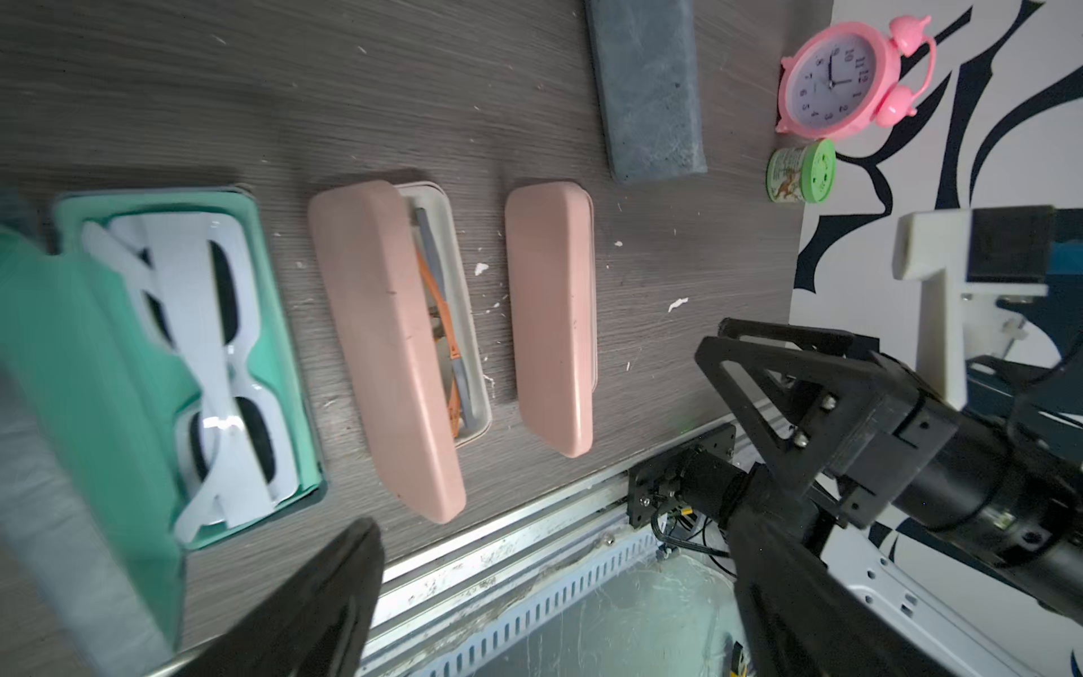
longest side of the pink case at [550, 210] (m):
0.158
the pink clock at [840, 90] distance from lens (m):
0.418
